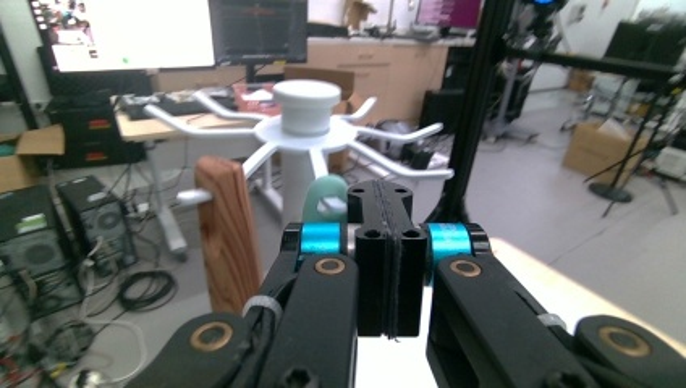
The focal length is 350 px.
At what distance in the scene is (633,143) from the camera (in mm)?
2372

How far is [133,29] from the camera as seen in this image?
1379 mm

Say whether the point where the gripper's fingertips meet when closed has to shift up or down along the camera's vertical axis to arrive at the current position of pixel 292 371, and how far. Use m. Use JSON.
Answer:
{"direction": "down", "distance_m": 0.017}

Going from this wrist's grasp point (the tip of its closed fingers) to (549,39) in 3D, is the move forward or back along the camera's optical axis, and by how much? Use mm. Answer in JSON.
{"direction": "forward", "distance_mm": 1025}

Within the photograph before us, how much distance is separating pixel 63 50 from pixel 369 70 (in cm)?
211.2

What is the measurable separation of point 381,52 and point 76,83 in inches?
85.66

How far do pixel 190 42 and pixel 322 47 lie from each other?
127.5cm

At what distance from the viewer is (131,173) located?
7.502 feet

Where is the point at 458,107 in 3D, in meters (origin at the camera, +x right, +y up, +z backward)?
(1.080, 0.788, -3.241)

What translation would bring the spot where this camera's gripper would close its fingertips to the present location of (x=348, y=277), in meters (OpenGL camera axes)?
(-0.009, -0.010, 0.044)

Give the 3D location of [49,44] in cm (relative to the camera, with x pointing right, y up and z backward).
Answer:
(-106.6, 53.9, -126.5)

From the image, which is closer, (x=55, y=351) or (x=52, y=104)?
(x=55, y=351)

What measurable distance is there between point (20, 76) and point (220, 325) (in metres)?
2.911

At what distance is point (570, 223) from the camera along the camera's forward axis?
2.110m

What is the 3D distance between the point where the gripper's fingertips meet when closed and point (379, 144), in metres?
2.562

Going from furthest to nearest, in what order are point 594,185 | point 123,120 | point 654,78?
point 594,185 > point 123,120 > point 654,78

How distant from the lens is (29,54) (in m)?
2.103

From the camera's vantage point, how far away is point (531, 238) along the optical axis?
1.948 m

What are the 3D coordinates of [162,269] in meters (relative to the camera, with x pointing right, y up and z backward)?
(-0.795, -0.340, -1.543)

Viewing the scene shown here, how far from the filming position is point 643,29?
2776mm

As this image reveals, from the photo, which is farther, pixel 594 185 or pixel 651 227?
pixel 594 185

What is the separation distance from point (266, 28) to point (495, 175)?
1.934 m

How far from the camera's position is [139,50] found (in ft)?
4.670

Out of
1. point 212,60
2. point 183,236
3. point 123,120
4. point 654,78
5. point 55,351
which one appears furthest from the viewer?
point 183,236

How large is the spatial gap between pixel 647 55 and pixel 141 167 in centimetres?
393.5

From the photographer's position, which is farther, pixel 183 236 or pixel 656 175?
pixel 656 175

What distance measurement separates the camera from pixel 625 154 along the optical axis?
8.127 ft
